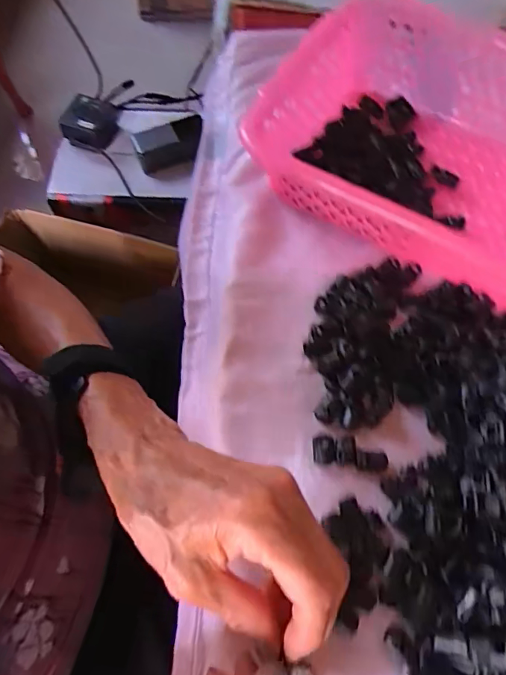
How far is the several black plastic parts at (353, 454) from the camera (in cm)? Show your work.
Edges: (312, 447), (388, 459)
True span ≈ 5.0 cm
Apparent span = √((388 − 312)² + (459 − 447)²) = 77 px
Focal length ≈ 470 px
Depth = focal length × true span ÷ apparent span = 470 × 5.0 ÷ 77 = 30.5 cm
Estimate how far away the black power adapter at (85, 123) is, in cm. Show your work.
Edges: (61, 115), (118, 133)
True span ≈ 10.4 cm
Apparent span = √((118 − 61)² + (133 − 115)²) = 60 px
Depth = focal length × true span ÷ apparent span = 470 × 10.4 ÷ 60 = 81.5 cm
